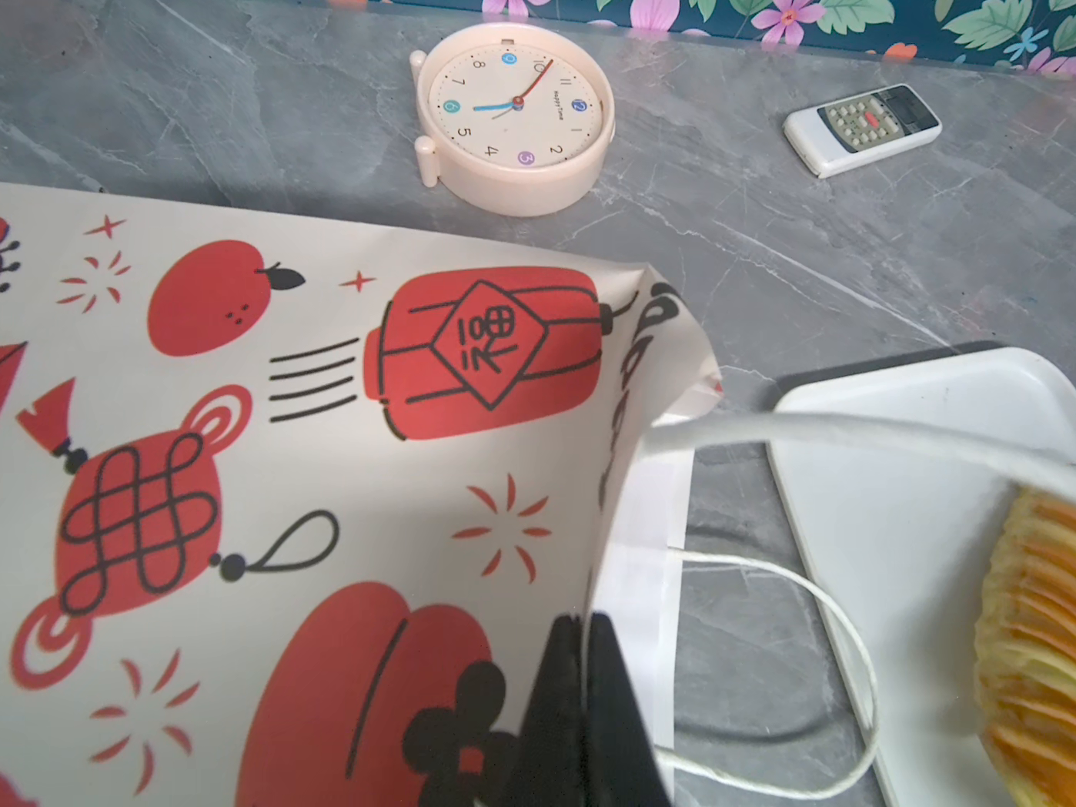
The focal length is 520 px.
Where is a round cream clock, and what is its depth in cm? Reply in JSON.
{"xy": [516, 102], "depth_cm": 32.8}
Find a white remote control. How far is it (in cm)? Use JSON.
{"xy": [854, 131], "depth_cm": 39.2}
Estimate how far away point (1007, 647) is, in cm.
22.3
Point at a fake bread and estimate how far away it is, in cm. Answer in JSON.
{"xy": [1054, 584], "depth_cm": 23.5}
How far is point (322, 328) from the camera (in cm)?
20.8
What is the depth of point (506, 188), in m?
0.307
